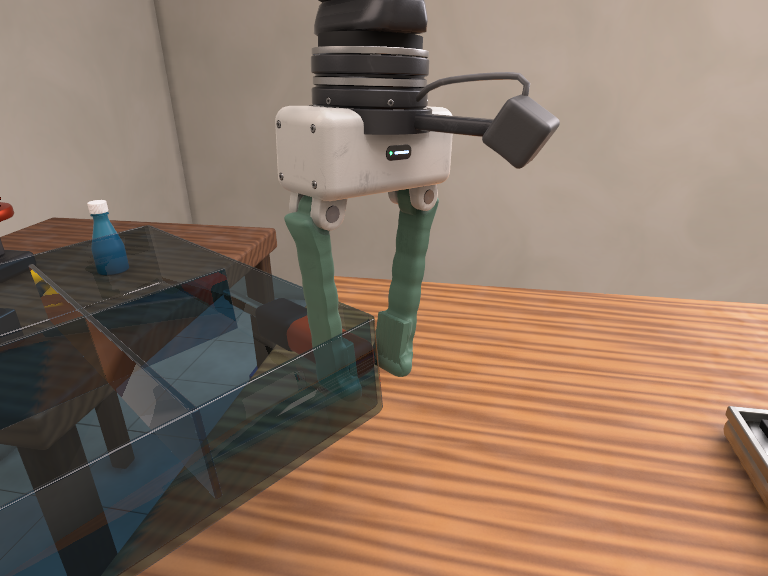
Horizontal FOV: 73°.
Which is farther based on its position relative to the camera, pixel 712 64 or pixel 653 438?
pixel 712 64

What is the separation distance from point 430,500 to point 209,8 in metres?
2.270

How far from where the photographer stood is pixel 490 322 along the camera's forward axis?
759 mm

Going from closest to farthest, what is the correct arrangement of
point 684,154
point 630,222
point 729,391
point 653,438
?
point 653,438, point 729,391, point 684,154, point 630,222

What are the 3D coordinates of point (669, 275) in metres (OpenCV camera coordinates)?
(1.212, -0.053, 2.202)

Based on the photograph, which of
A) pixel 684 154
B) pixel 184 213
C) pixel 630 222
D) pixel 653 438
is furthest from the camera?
pixel 184 213

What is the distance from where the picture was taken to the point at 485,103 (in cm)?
207.0

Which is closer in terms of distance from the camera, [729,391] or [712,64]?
[729,391]

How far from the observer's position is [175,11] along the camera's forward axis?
7.096ft

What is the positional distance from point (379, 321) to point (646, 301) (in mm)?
615

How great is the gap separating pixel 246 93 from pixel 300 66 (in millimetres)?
276

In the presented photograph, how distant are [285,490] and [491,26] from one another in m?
1.953

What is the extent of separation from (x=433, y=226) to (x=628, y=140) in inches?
33.27

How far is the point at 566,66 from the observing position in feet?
6.432

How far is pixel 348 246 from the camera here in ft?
8.017

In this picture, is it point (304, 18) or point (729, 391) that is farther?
point (304, 18)

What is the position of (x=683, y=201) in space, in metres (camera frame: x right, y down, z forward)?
(1.196, -0.346, 2.072)

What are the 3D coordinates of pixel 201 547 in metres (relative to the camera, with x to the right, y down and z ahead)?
(-0.148, 0.210, 0.419)

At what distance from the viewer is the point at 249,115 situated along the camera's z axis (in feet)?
7.484

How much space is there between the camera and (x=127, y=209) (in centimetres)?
209.2

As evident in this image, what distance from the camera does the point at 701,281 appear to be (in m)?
2.186

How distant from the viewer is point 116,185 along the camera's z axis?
2.021m

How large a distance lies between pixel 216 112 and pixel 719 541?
2.358m
